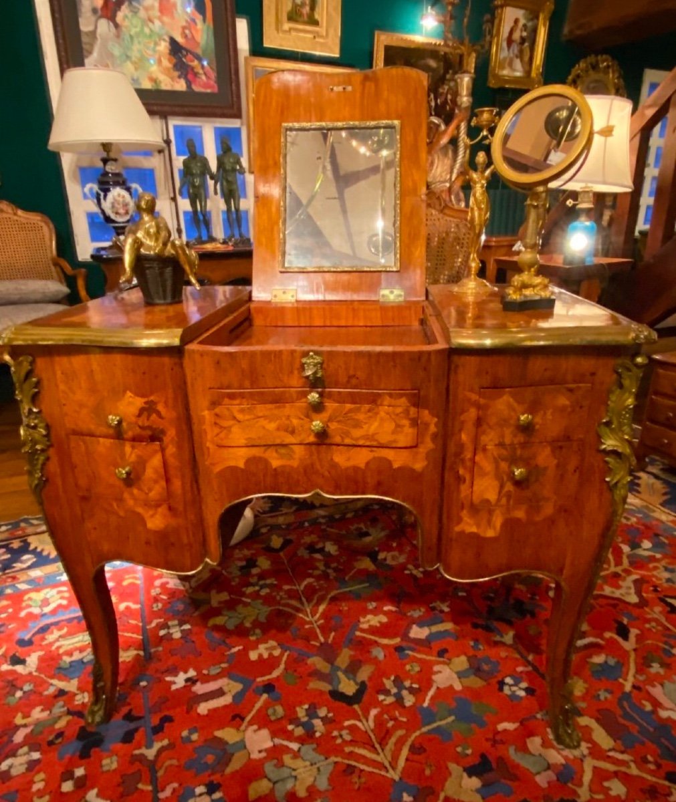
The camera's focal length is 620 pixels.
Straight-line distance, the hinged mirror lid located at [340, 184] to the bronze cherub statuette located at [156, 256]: 0.45 m.
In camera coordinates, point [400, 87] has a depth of 1.34 m.
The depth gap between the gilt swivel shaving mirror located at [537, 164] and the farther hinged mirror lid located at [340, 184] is 0.19 m.
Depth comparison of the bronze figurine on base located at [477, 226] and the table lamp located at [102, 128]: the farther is the table lamp.
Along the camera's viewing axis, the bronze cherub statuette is 1.19 m out.
